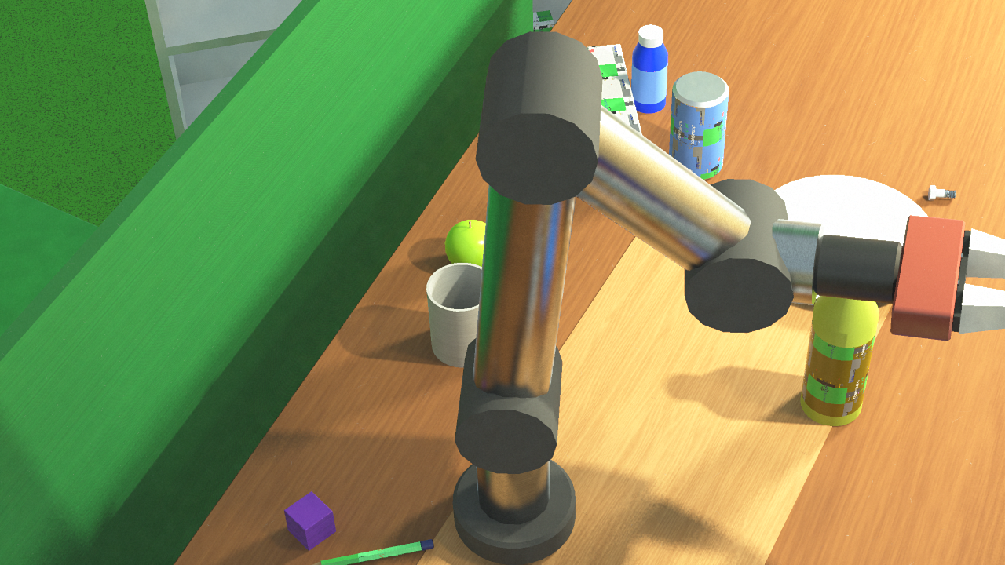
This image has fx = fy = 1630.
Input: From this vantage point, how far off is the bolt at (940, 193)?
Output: Estimated at 1.94 m.
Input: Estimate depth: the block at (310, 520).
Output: The depth is 1.60 m.
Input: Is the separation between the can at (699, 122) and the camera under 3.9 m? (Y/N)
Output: Y.
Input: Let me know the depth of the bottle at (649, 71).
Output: 2.03 m, roughly.
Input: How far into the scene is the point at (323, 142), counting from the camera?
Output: Roughly 2.08 m from the viewpoint.
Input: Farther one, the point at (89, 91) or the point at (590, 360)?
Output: The point at (89, 91) is deeper.
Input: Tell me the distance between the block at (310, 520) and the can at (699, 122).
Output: They're about 0.67 m apart.
